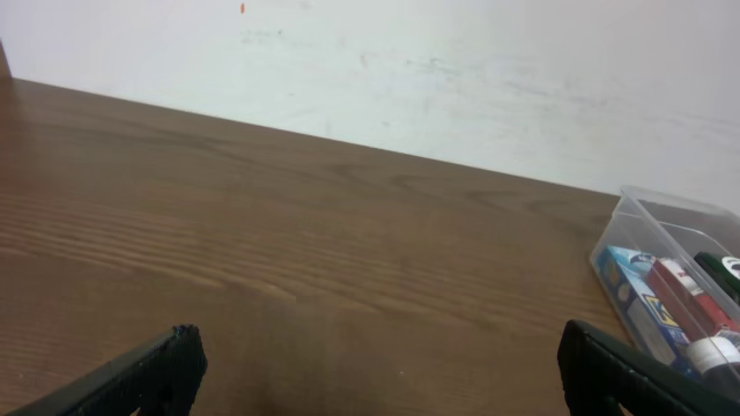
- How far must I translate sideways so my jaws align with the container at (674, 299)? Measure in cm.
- For the fingers to line up with the container at (674, 299), the hand should shift 27.5 cm right.
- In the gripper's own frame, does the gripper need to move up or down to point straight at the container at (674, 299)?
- In the end effector's frame, the vertical direction toward the container at (674, 299) is down.
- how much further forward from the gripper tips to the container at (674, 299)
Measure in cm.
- Moving straight along its axis, the tool tip reaches the level of the container at (674, 299) after 19.8 cm.
